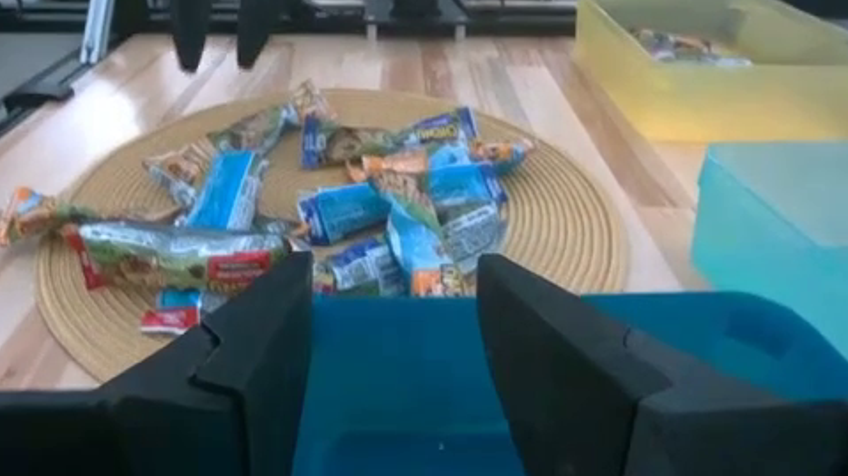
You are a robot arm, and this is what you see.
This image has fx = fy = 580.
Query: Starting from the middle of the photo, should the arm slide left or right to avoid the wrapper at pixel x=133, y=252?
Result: right
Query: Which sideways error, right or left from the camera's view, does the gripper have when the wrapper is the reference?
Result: right
